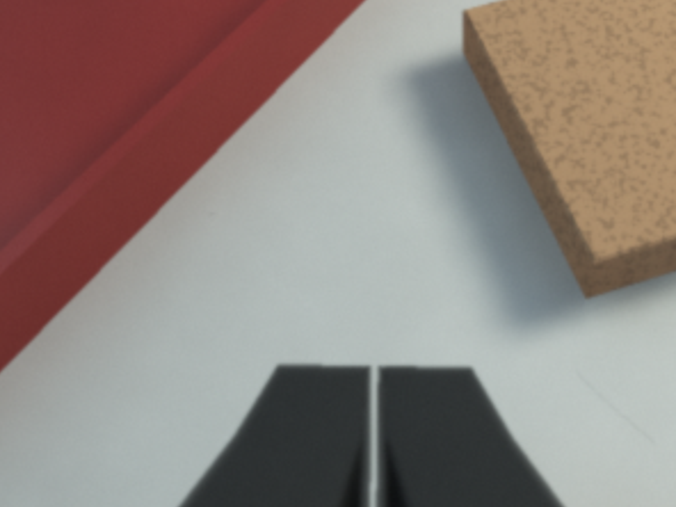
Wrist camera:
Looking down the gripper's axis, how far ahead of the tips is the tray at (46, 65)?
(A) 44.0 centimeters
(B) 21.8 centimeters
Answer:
(B) 21.8 centimeters
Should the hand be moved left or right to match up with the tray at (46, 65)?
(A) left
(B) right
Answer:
(A) left
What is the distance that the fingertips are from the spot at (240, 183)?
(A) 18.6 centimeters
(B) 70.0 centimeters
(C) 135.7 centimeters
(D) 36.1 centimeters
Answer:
(A) 18.6 centimeters
